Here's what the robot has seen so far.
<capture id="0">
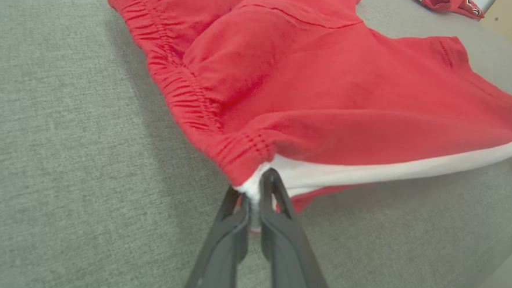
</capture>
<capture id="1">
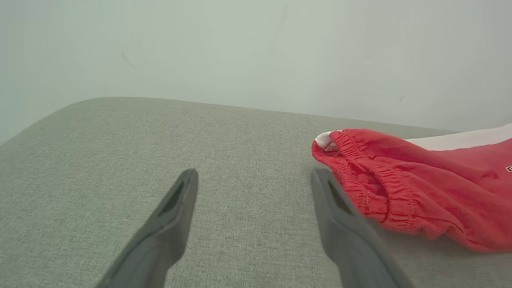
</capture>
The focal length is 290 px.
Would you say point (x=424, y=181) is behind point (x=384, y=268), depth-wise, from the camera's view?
yes

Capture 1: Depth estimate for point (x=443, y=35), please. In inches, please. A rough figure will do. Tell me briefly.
About 22 in.

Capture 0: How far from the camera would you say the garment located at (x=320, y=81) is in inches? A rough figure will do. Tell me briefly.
About 9 in from the camera.

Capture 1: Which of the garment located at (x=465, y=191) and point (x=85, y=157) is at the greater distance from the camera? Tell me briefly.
Point (x=85, y=157), I'd say.

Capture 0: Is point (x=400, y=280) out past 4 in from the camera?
yes

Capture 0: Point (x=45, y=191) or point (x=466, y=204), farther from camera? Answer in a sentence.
Point (x=466, y=204) is the more distant one.

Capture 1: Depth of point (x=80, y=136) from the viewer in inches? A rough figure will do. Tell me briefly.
13 in, roughly.

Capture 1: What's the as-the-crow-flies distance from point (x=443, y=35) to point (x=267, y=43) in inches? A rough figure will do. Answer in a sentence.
The distance is about 14 in.

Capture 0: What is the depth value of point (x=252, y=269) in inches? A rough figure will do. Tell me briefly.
Close to 5 in.

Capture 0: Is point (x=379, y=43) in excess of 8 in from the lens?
yes

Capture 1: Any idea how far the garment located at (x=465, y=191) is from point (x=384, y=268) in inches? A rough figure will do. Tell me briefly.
About 8 in.

